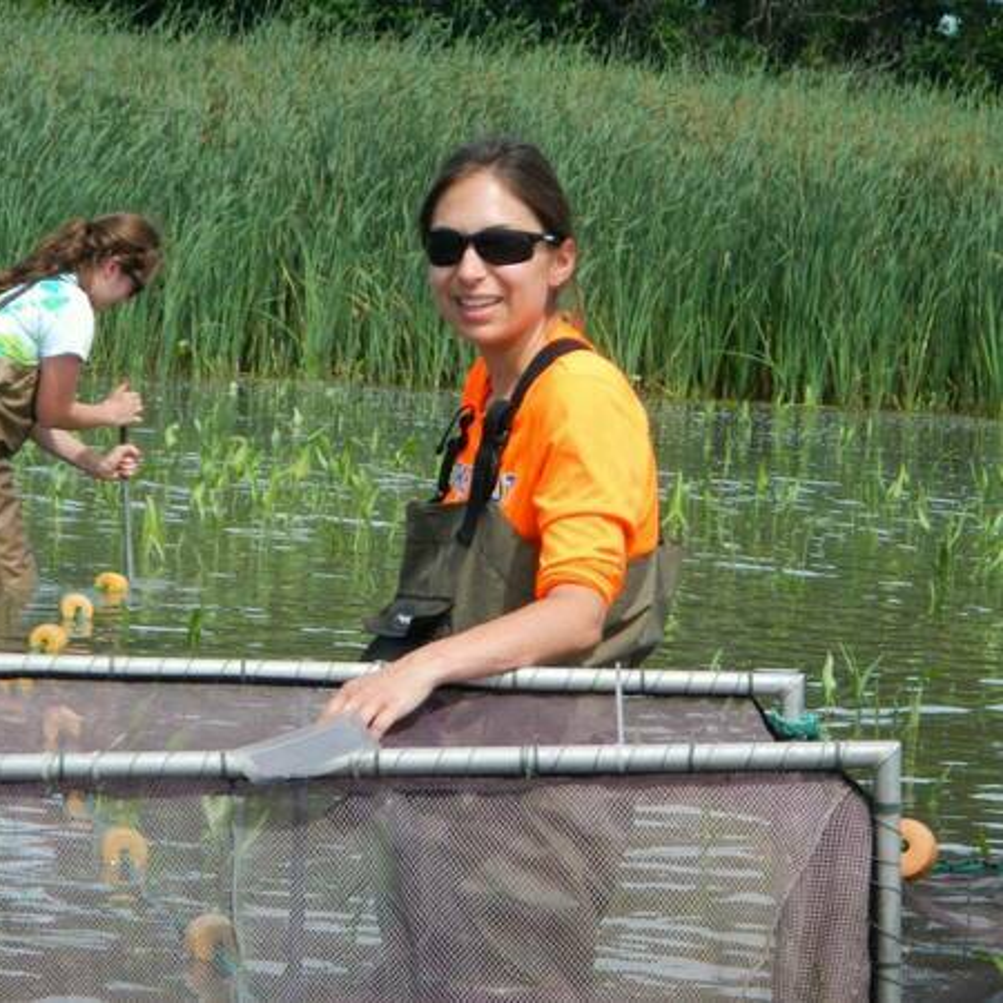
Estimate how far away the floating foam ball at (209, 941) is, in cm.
575.1
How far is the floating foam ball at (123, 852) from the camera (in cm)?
569.4
